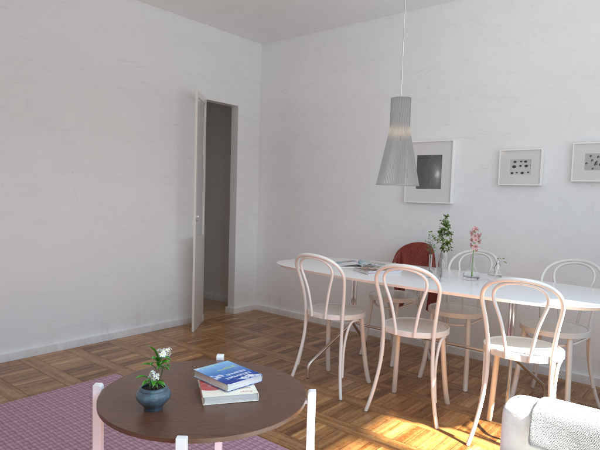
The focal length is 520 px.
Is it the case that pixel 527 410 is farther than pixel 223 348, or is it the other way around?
pixel 223 348

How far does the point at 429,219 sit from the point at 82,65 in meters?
3.10

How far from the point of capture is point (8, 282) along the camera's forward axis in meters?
3.81

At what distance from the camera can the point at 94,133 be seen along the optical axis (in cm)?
424

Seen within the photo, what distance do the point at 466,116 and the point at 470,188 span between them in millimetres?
591

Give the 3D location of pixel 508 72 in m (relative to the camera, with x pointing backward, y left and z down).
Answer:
(-3.99, -1.60, -1.24)

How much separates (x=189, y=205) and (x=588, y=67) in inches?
138

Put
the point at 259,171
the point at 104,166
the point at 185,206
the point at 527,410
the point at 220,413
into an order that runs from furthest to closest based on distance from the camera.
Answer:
the point at 259,171, the point at 185,206, the point at 104,166, the point at 527,410, the point at 220,413

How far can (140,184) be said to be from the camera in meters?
4.60

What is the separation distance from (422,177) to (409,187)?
0.14 meters

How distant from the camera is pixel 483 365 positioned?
2764 millimetres

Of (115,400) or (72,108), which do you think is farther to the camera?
(72,108)

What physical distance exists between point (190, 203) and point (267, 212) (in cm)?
96

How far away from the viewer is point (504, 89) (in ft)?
13.2

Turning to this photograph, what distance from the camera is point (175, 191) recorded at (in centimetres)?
489

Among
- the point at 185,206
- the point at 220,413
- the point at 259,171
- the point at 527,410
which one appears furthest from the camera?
the point at 259,171

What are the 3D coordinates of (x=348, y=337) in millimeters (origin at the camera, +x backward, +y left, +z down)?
(-4757, -448, 949)

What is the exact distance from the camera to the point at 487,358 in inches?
107

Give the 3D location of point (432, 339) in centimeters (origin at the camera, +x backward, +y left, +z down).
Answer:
(-297, -76, 60)

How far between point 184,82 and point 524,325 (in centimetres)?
359

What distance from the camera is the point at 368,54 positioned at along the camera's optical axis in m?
4.79

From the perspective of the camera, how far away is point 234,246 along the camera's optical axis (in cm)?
554

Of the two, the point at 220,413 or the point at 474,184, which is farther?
the point at 474,184
